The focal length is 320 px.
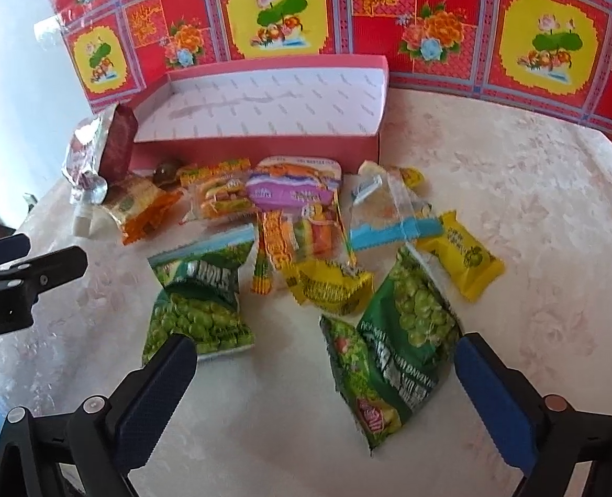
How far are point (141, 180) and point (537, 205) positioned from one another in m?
0.28

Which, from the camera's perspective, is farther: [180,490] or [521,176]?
[521,176]

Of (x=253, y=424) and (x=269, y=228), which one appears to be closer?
(x=253, y=424)

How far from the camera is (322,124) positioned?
259mm

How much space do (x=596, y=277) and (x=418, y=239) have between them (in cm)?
12.4

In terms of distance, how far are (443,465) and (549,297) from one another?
0.10 m

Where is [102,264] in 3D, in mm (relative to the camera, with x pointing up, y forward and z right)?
(-12, 188, -140)

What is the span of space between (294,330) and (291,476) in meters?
0.07

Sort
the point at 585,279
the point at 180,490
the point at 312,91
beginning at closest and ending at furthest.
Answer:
the point at 180,490, the point at 585,279, the point at 312,91

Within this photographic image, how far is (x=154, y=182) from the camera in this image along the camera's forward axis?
22.5cm

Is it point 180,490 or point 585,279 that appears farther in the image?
point 585,279

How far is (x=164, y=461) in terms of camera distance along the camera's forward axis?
0.11 metres

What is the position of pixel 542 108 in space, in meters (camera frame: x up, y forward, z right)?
(0.158, 0.262, 0.262)

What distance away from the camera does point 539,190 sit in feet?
0.61

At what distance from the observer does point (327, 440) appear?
0.11 meters

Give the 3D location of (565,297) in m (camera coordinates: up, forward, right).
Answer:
(-0.028, 0.133, 0.142)

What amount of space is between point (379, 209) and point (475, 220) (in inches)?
2.78

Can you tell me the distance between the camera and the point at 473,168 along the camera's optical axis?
0.680 ft

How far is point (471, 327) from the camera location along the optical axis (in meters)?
0.14

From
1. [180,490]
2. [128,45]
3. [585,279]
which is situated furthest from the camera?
[128,45]

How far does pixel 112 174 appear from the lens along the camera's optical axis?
0.623ft

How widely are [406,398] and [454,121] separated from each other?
0.808 feet

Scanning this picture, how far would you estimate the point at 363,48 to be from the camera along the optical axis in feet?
0.94
